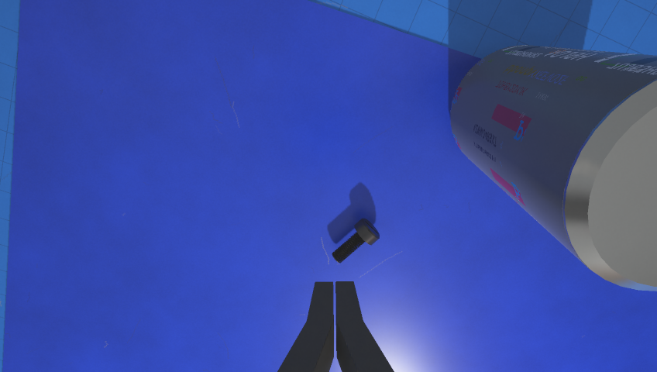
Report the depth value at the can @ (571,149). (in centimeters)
11.4 centimeters
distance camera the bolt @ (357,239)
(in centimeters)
23.9 centimeters
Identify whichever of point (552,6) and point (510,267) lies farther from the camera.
point (510,267)
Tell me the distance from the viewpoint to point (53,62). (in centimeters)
21.5 centimeters
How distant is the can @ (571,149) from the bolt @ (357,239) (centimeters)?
14.0 centimeters
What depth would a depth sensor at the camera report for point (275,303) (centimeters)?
26.7 centimeters
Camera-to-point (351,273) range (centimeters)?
26.0 centimeters
